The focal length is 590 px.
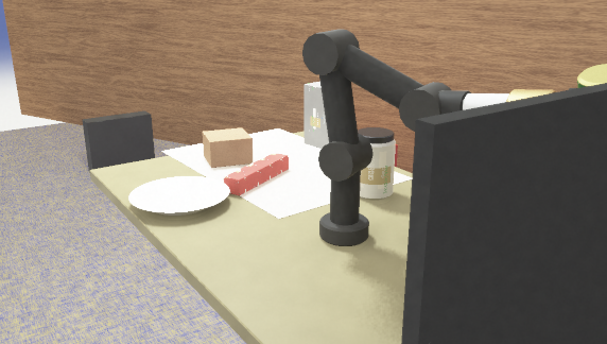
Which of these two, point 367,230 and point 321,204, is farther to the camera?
point 321,204

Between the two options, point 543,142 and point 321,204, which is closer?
point 543,142

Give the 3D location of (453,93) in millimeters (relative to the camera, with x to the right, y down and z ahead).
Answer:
(239, -124, 935)

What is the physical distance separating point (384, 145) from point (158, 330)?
1.581 m

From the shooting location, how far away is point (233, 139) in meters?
1.482

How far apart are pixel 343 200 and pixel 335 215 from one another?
0.035 metres

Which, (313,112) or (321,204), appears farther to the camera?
(313,112)

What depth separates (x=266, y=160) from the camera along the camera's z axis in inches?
55.90

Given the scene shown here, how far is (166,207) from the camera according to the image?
123.8 cm

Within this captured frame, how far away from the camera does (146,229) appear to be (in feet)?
3.791

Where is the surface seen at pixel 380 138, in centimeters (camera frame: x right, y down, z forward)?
(16.2, -7.0, 123.5)

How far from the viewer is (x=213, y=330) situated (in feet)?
7.957

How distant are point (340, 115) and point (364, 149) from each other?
3.16 inches

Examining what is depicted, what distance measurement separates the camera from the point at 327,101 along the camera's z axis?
102.0cm

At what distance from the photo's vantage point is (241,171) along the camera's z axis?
4.421ft

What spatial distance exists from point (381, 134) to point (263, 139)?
549 mm

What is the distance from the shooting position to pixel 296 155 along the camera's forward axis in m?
1.582
